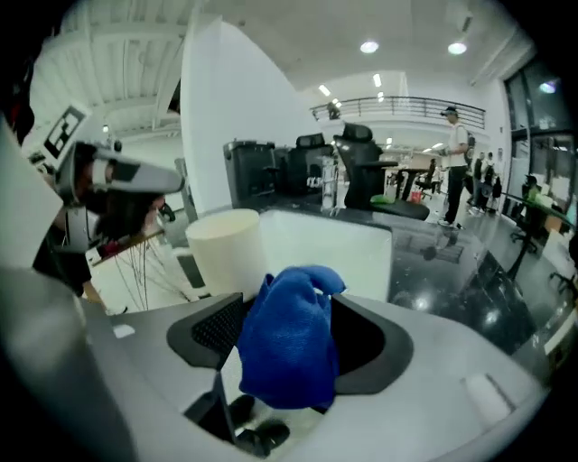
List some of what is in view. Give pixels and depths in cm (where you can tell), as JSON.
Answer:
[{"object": "mug", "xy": [226, 249], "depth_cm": 12.9}, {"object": "cloth", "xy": [289, 338]}]

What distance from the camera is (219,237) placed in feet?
0.41

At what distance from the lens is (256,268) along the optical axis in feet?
0.51

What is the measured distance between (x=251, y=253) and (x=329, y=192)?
1.227 ft

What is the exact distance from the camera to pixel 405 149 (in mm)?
3694

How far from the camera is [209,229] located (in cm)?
13.5

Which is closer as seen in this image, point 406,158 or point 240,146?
point 240,146

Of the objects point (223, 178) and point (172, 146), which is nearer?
point (223, 178)

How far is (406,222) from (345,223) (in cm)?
19.4

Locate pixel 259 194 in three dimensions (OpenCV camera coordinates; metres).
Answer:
(-0.315, -0.371, 1.425)

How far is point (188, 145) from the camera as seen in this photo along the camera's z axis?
2.363 ft

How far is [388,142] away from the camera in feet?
13.04

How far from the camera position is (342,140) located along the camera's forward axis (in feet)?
3.18

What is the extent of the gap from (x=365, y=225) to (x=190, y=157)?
3.555 feet

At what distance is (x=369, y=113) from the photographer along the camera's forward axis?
3.77 m

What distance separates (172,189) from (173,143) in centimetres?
475.6

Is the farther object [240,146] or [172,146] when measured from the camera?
[172,146]

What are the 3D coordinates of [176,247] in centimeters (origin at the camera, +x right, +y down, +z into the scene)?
(-29.2, 4.9, 29.4)
